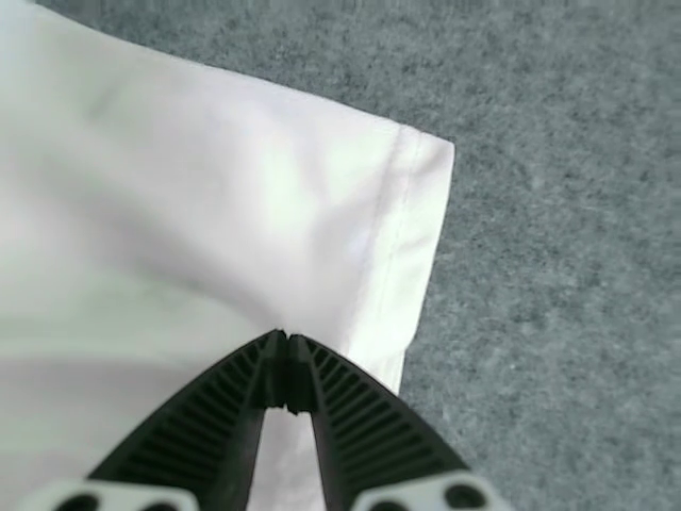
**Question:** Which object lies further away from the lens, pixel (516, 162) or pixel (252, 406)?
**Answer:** Pixel (516, 162).

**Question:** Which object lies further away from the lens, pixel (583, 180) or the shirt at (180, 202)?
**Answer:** Pixel (583, 180).

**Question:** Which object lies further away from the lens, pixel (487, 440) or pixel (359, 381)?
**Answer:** Pixel (487, 440).

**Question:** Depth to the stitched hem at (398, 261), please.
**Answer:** Approx. 15.0 cm.

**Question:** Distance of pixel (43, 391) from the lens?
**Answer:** Approx. 13.6 cm.

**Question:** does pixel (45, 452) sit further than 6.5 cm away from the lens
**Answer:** Yes.

